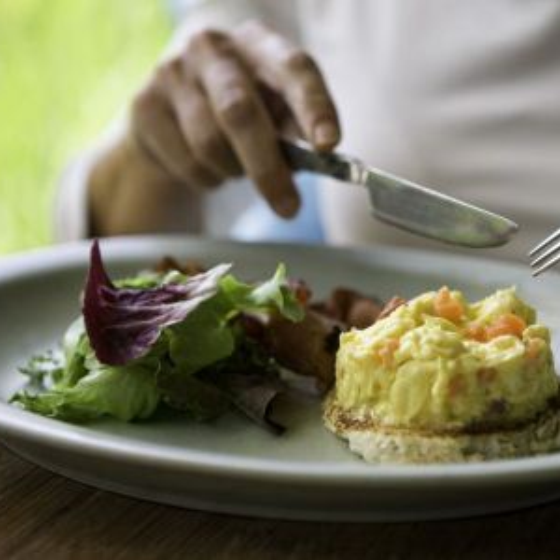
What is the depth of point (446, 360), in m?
0.529
